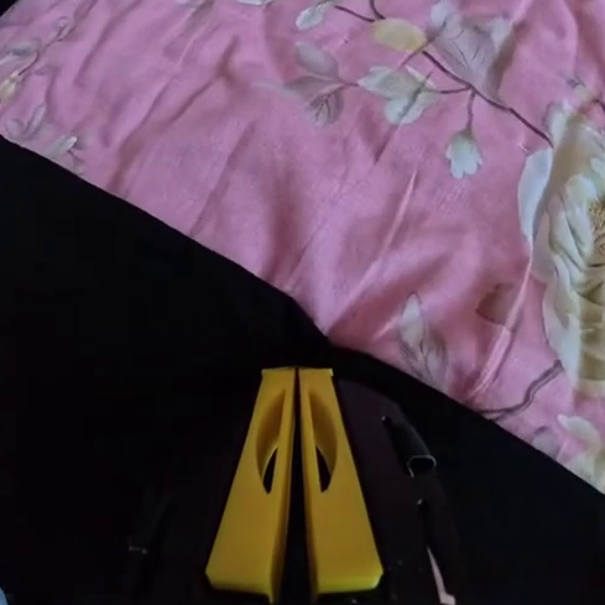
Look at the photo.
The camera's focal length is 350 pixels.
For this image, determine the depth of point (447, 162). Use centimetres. 14.1
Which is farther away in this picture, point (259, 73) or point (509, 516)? point (259, 73)
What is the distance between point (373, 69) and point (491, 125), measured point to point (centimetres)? 6.2
